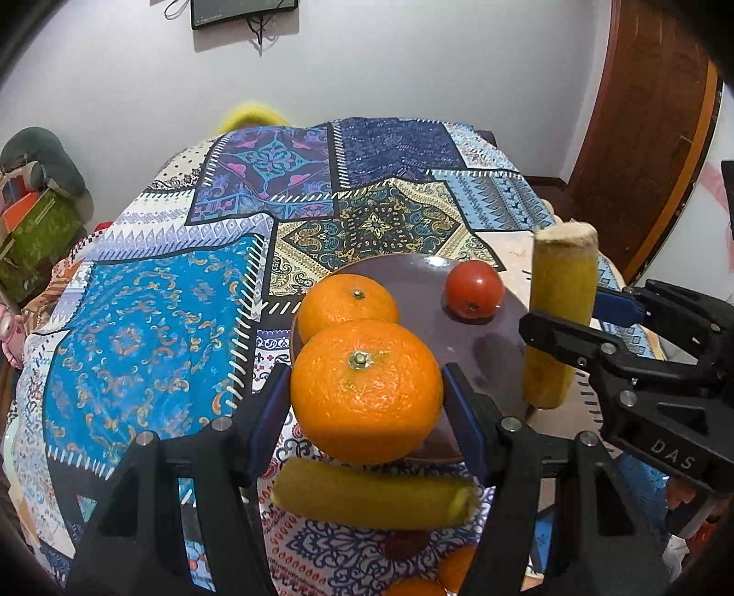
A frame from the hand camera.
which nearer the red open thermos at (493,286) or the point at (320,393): Not found.
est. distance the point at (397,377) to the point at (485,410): 3.2 cm.
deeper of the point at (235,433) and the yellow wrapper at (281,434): No yellow wrapper visible.
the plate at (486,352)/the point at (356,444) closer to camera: The point at (356,444).
